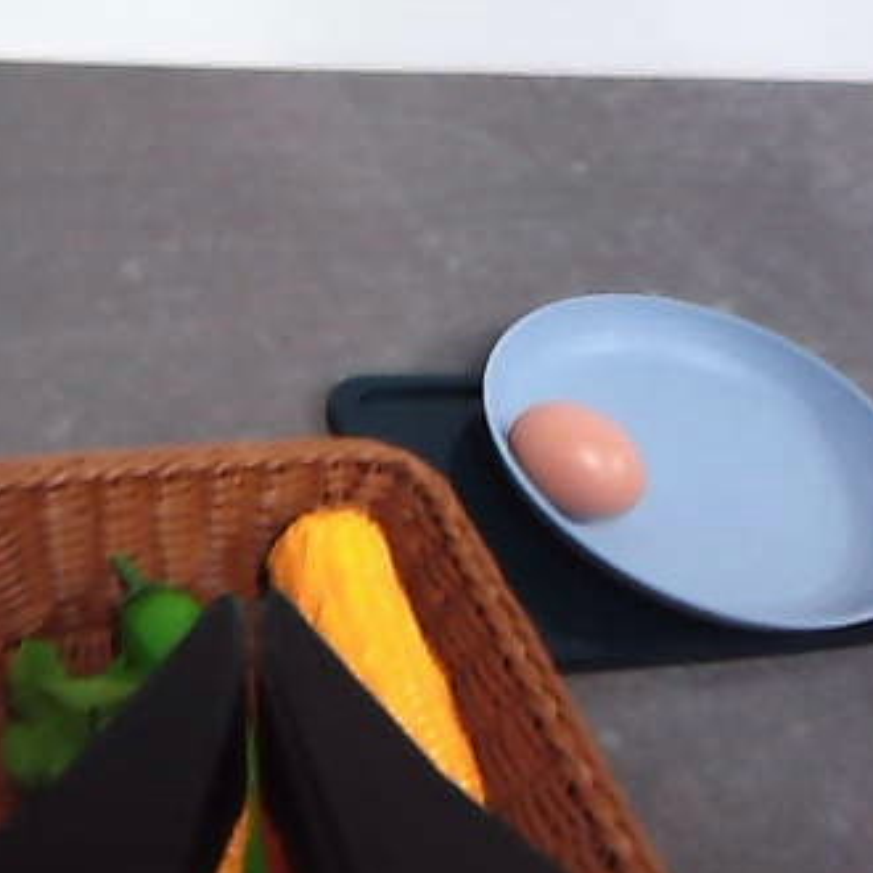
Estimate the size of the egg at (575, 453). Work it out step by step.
Real size: about 5.9 cm
Edge pixels: (529, 407), (628, 506)
Apparent size = sqrt((628 - 529)^2 + (506 - 407)^2) = 140 px
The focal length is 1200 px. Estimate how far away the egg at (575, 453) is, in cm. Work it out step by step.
Depth = focal length * real size / apparent size = 1200 * 5.9 / 140 = 50.6 cm
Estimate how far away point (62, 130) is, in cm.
72.8
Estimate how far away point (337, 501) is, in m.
0.455
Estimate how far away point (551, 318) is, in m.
0.608
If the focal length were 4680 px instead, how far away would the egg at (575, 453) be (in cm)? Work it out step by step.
Depth = focal length * real size / apparent size = 4680 * 5.9 / 140 = 197.2 cm
